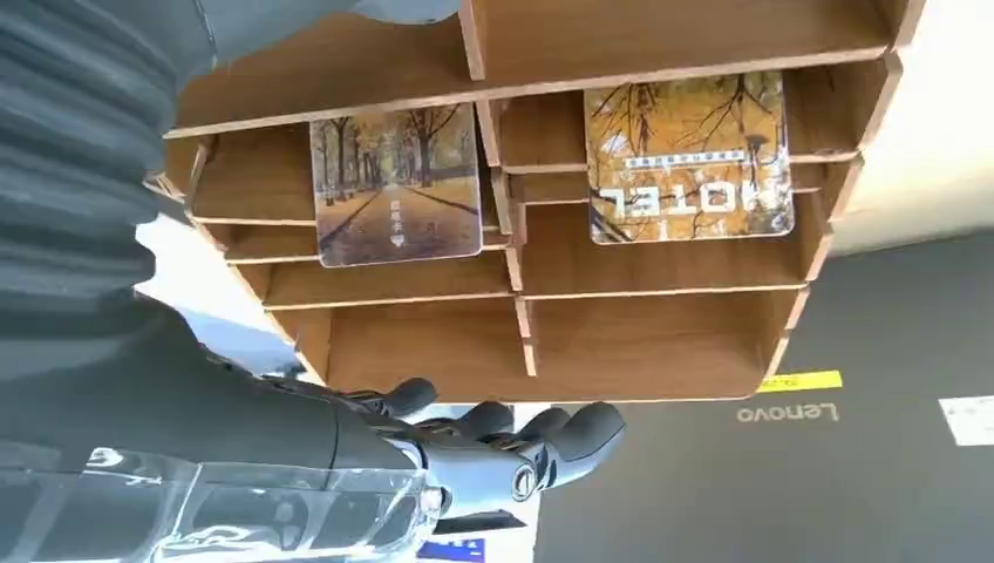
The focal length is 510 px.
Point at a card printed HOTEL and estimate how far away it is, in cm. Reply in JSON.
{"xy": [690, 160], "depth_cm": 14.6}
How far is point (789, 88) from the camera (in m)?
0.15
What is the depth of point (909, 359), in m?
0.34
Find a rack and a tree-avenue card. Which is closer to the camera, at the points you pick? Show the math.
Rack: pixel (657, 340), depth ~ 23.5 cm
Tree-avenue card: pixel (394, 181), depth ~ 17.1 cm
Depths: 17.1 < 23.5
Closer to the camera: tree-avenue card
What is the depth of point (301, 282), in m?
0.21
